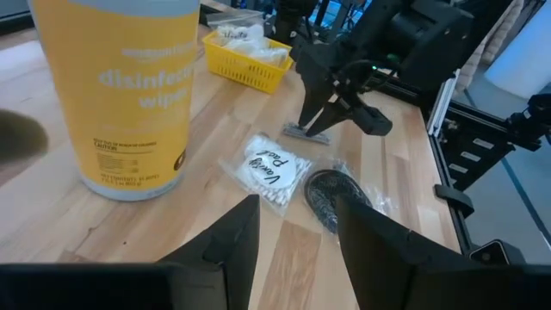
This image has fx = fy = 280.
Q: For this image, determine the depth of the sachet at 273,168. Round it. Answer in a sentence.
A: The distance between the lens and the sachet at 273,168 is 34 cm.
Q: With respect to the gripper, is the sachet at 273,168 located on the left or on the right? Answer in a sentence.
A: Relative to the gripper, the sachet at 273,168 is on the left.
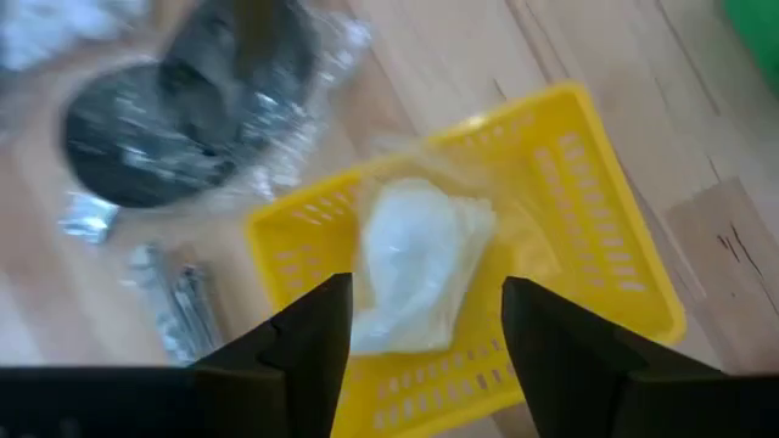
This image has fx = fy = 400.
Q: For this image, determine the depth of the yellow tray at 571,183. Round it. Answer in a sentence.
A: The distance between the lens and the yellow tray at 571,183 is 18 cm.
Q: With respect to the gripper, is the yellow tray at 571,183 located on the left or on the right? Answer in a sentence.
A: Relative to the gripper, the yellow tray at 571,183 is on the right.
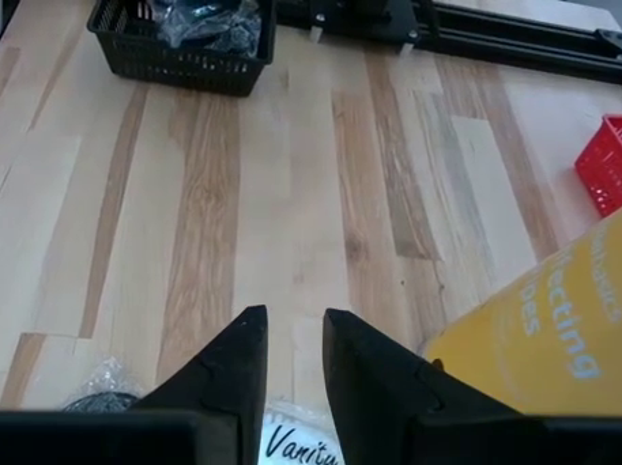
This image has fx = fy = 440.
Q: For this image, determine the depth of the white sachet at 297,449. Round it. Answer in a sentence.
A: The distance between the lens and the white sachet at 297,449 is 25 cm.
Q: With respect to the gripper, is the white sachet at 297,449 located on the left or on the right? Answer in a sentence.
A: Relative to the gripper, the white sachet at 297,449 is on the right.
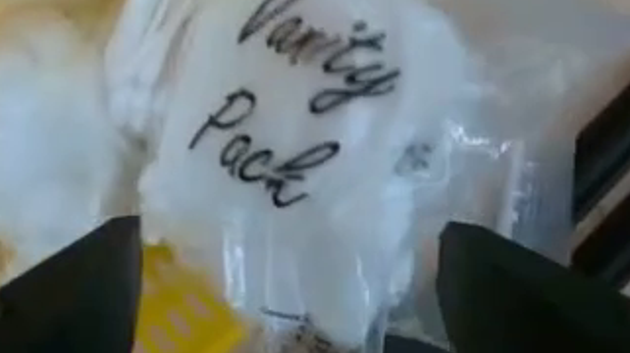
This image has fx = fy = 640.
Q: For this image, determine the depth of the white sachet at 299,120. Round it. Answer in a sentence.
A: The distance between the lens and the white sachet at 299,120 is 13 cm.
